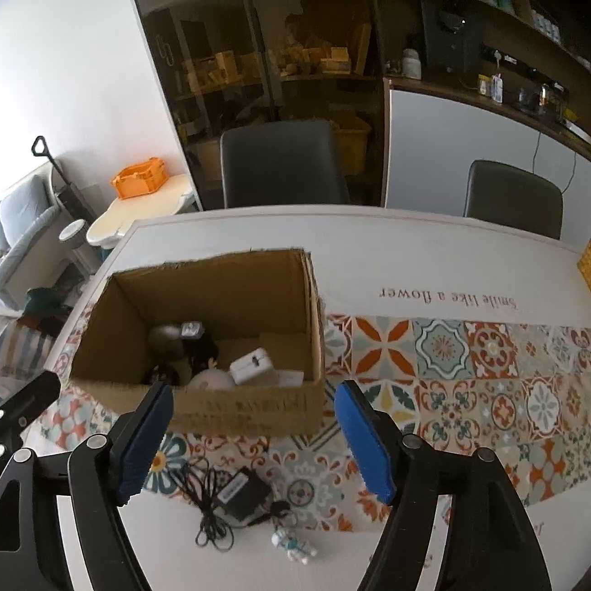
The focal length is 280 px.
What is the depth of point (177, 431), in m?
0.321
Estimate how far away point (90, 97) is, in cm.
109.6
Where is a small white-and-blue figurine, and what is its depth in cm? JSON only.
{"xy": [293, 546], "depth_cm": 20.6}
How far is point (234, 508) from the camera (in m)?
0.237
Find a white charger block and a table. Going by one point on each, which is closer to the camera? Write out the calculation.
White charger block: at (253, 366), depth: about 29.5 cm
Table: at (454, 245), depth: about 44.1 cm
Depths: 29.5 < 44.1
Answer: white charger block
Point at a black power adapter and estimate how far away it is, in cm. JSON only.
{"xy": [242, 493], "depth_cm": 24.7}
